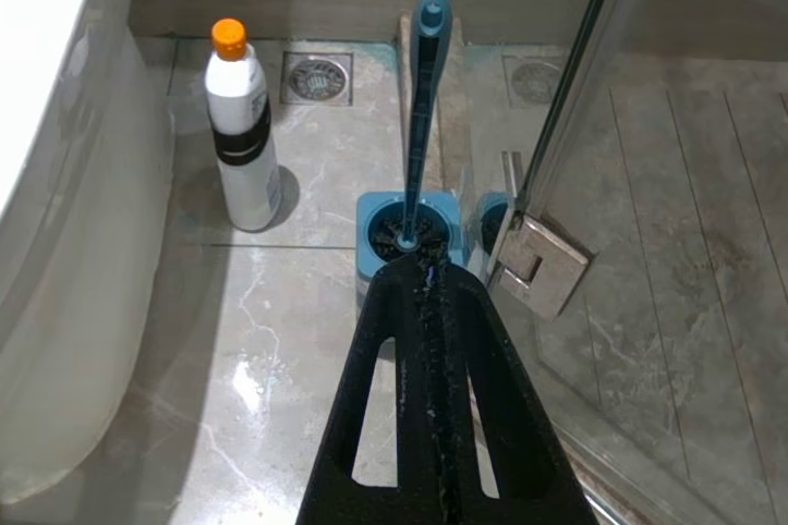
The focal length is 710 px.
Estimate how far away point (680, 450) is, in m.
0.523
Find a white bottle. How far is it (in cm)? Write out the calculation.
Position in the image: (238, 97)
Endpoints: (213, 128), (271, 120)
Span in the image = √((271 - 213)² + (128 - 120)²) = 59 px
Physical span ≈ 5.6 cm
Depth = focal length × physical span / span in the image = 710 × 5.6 / 59 = 67.4 cm
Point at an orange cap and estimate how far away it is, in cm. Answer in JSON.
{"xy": [228, 32], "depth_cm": 60.6}
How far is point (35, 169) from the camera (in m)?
0.392
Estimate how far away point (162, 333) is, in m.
0.723
